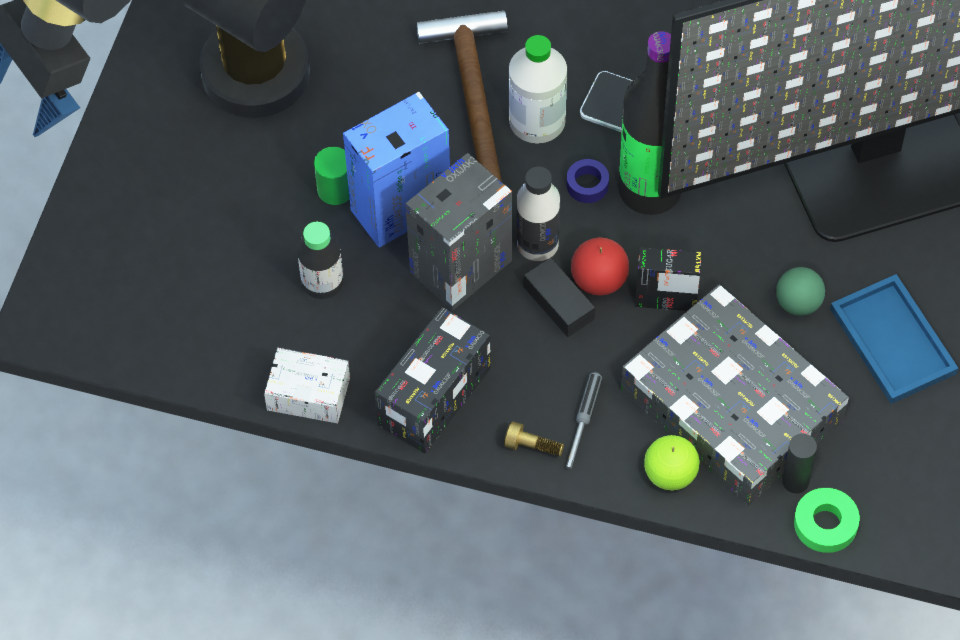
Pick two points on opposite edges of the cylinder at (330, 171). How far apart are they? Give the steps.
Real span ≈ 7.0 cm
Endpoints: (328, 147), (334, 204)
Apparent span = √((334 - 328)² + (204 - 147)²) = 57 px
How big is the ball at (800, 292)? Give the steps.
Real span ≈ 5.5 cm
Endpoints: (800, 267), (800, 315)
Apparent span = 315 - 267 = 48 px
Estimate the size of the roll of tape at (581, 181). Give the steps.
Real span ≈ 4.9 cm
Endpoints: (567, 181), (608, 181)
Apparent span = 608 - 567 = 41 px
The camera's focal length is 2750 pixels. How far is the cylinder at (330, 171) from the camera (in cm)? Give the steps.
Depth = focal length × real span / apparent span = 2750 × 7.0 / 57 = 337.7 cm
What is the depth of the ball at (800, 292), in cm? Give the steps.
Depth = focal length × real span / apparent span = 2750 × 5.5 / 48 = 315.1 cm
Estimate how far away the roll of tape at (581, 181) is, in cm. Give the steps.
Depth = focal length × real span / apparent span = 2750 × 4.9 / 41 = 328.7 cm
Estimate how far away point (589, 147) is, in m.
3.330
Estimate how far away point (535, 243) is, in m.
3.218
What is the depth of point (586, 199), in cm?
328.4
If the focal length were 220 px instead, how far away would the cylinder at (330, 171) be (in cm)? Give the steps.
Depth = focal length × real span / apparent span = 220 × 7.0 / 57 = 27.0 cm
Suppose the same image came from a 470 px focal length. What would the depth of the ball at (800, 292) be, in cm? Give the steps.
Depth = focal length × real span / apparent span = 470 × 5.5 / 48 = 53.9 cm
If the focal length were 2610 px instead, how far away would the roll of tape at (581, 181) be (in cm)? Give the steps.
Depth = focal length × real span / apparent span = 2610 × 4.9 / 41 = 311.9 cm
